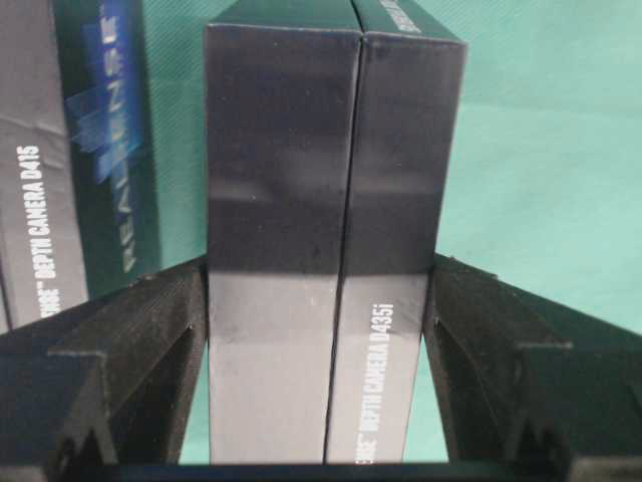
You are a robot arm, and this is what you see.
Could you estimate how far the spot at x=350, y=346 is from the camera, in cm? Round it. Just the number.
15
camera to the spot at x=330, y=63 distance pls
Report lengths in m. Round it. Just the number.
0.12
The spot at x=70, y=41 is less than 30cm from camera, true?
Yep.
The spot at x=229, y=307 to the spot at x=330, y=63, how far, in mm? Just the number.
60
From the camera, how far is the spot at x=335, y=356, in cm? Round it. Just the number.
15
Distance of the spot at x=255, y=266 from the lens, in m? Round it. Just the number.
0.15
